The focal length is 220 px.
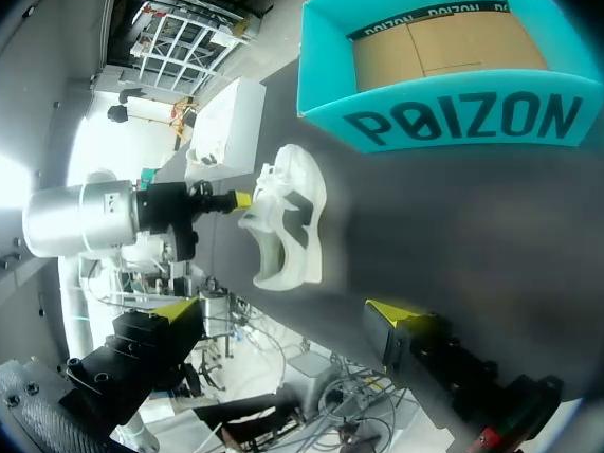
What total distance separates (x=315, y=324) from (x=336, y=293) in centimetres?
8.8

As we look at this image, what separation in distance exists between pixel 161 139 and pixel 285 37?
11.686ft

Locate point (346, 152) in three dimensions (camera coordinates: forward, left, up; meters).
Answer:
(0.392, -0.083, 0.135)

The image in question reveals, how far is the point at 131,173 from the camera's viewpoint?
351.0 cm

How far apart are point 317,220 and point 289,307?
0.209m

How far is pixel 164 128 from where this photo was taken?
155.36 inches

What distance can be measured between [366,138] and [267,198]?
0.191 m

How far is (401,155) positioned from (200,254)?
845mm

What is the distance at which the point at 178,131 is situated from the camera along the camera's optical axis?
417.0 centimetres

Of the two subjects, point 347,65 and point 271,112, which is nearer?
point 347,65

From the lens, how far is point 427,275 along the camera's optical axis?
0.924ft

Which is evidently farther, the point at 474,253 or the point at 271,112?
the point at 271,112

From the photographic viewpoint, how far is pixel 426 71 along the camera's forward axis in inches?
10.29

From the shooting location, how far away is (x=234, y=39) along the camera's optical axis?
7.756 ft

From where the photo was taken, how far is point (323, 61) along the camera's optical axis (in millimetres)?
292

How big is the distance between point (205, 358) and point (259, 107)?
348.8 centimetres

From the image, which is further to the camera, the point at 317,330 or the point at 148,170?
the point at 148,170

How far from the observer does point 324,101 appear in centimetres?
29.1

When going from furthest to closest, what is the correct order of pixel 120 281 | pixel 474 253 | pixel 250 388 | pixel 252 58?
1. pixel 252 58
2. pixel 250 388
3. pixel 120 281
4. pixel 474 253

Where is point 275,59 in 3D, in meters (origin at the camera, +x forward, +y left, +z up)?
(2.011, 0.264, 1.890)

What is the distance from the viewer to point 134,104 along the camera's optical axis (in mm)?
3265

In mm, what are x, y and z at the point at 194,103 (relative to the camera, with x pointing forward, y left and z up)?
(4208, 2477, 2895)

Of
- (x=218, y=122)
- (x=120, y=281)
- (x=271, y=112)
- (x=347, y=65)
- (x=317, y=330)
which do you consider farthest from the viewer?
(x=120, y=281)
